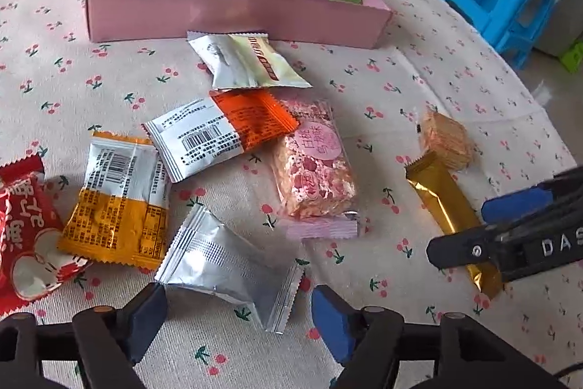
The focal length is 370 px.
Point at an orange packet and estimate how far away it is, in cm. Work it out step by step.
Pixel: (117, 207)
Opposite edges: (78, 194), (168, 207)
Span in pixels = sqrt((168 - 78)**2 + (207 - 194)**2) = 91 px
Actual span ~ 4.3 cm
Distance = focal length * actual span / span in pixels = 370 * 4.3 / 91 = 17.5 cm
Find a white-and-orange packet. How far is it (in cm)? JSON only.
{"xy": [221, 136], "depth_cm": 18.9}
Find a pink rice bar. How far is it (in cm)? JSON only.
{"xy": [313, 171], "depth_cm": 18.6}
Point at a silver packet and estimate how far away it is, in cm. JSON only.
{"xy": [226, 261], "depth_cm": 15.1}
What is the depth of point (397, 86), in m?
0.286
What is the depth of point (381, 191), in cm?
22.1
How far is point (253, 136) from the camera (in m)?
0.191
